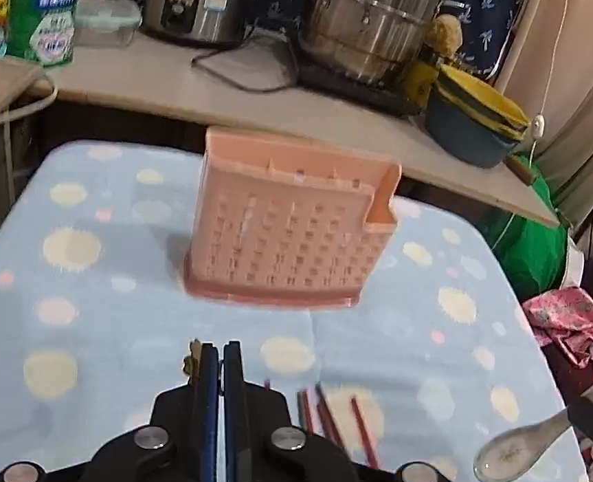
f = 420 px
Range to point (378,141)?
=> 29 in
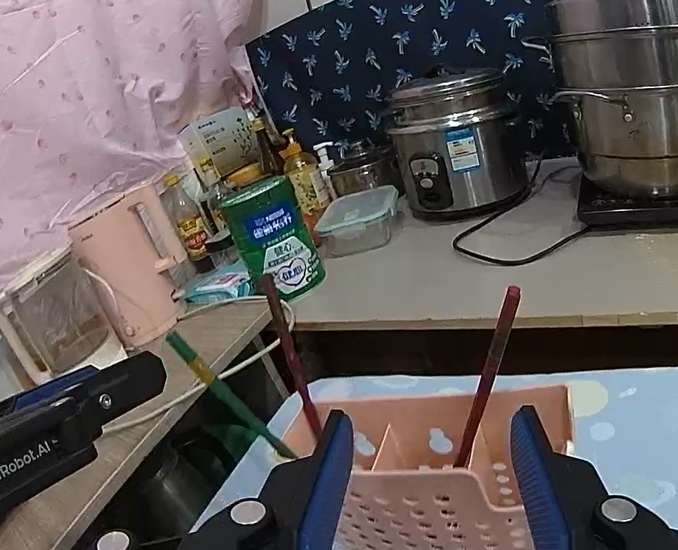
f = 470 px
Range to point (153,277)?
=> 30 in
